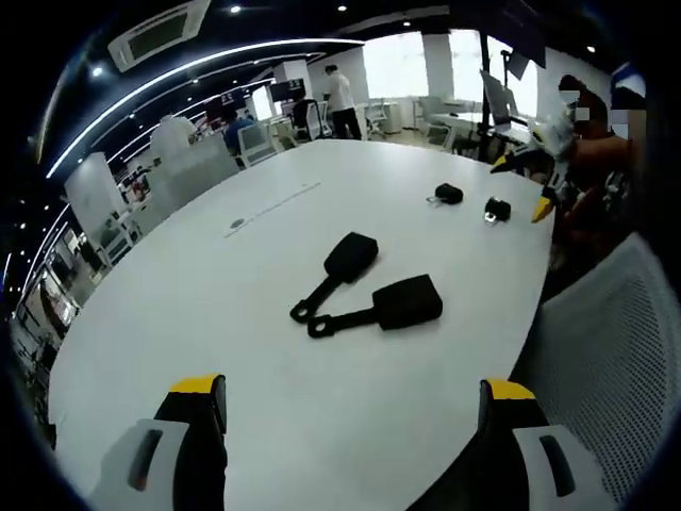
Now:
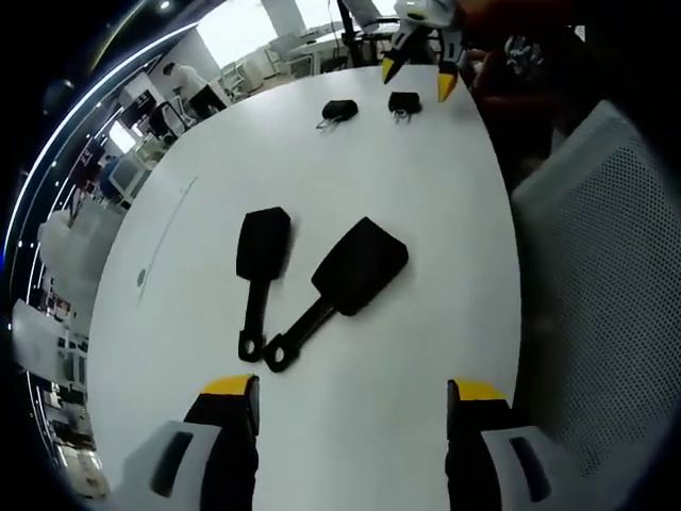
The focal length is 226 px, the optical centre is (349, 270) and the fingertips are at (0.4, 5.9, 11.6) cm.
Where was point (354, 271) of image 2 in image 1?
[403, 300]
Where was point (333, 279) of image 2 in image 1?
[385, 301]
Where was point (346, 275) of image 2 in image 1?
[395, 303]
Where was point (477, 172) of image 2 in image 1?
[522, 281]
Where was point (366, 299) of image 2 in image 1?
[400, 325]
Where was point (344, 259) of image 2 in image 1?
[399, 292]
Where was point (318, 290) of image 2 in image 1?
[373, 302]
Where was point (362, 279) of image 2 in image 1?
[405, 307]
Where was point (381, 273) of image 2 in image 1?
[419, 310]
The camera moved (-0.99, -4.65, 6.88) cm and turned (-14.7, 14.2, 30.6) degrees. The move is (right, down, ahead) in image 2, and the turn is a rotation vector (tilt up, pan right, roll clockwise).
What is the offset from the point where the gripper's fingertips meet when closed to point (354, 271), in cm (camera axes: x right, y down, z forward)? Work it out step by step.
Same point in image 1: (403, 300)
Lens distortion: small
Without the rotation = (403, 300) rotated by (14.7, -14.2, -30.6) degrees = (341, 228)
Shift in y = 228 − 271 = -43 px
Pixels from centre = 228 − 270 = -42 px
Depth = (focal length × move down − pixels from centre × move ahead) ÷ shift = (226 × (-4.65) − (-42) × 6.88) ÷ (-43) = (-1050.9 − (-288.96)) ÷ (-43) = -761.94 ÷ (-43) = 17.7 cm
Right of the camera = (x − centre x) × depth ÷ focal length = (354 − 349) × 17.7 ÷ 226 = 0.4 cm
Down from the camera = (y − centre y) × depth ÷ focal length = (271 − 270) × 17.7 ÷ 226 = 0.1 cm
From the fingertips = (right, down, depth) − fingertips = (0.4, 0.1, 17.7) − (0.4, 5.9, 11.6) = (0.0, -5.8, 6.1) cm
Is that point where the fingertips would close? no
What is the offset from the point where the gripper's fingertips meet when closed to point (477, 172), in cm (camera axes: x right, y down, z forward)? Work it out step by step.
Same point in image 1: (522, 281)
Lens distortion: too large to triangulate
Depth ≈ 21.1 cm
Right of the camera ≈ 14.6 cm
Down from the camera ≈ -11.2 cm
From the fingertips = (right, down, depth) − fingertips = (14.6, -11.2, 21.1) − (0.4, 5.9, 11.6) = (14.2, -17.1, 9.5) cm
Is that point where the fingertips would close? no
